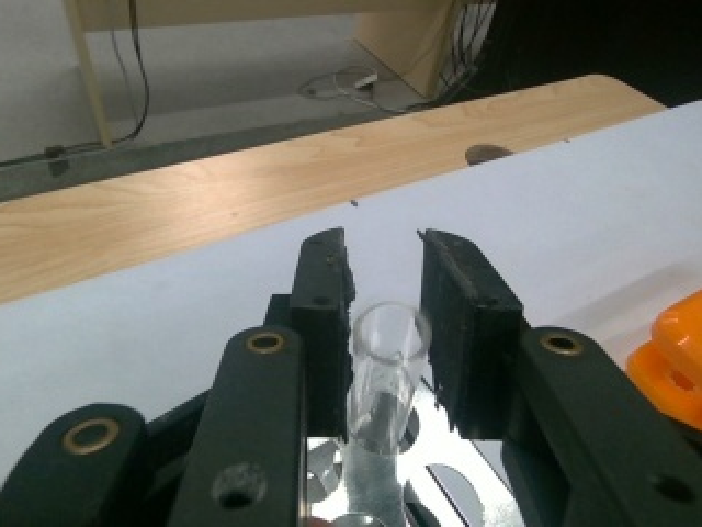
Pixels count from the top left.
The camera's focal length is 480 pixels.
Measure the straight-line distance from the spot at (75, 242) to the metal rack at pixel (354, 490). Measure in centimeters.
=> 24.4 centimeters
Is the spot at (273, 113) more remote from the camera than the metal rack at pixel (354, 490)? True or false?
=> true
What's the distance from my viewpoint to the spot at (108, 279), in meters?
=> 0.230 meters
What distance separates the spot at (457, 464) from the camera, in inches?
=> 3.9 inches
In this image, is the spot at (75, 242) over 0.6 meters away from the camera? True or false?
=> false
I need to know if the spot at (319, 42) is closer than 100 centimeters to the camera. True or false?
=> false
